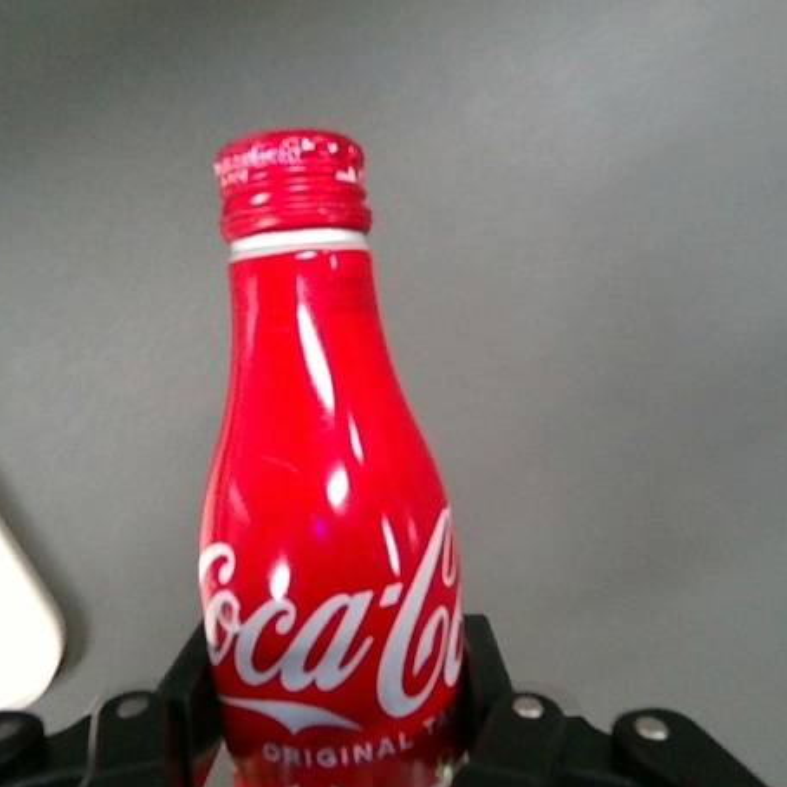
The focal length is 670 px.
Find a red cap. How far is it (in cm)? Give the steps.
Pixel: (292, 182)
Edges: (220, 189), (365, 178)
Size in the image = √((365 - 220)² + (189 - 178)²) = 145 px
Physical size ≈ 2.5 cm
Depth = focal length × physical size / size in the image = 670 × 2.5 / 145 = 11.6 cm
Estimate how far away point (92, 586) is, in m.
0.338
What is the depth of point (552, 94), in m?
0.294
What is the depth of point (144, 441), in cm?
32.5
